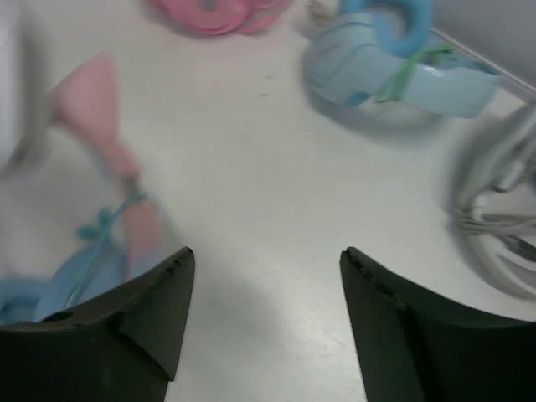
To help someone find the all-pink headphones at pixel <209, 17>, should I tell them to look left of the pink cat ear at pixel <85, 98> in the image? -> no
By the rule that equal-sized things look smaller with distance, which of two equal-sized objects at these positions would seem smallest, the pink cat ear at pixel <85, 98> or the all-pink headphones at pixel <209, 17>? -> the all-pink headphones
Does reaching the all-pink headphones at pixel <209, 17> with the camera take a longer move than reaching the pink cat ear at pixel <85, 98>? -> yes
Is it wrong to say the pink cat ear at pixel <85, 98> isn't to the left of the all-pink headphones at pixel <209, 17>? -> yes
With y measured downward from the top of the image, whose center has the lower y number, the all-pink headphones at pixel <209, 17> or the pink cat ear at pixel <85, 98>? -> the all-pink headphones
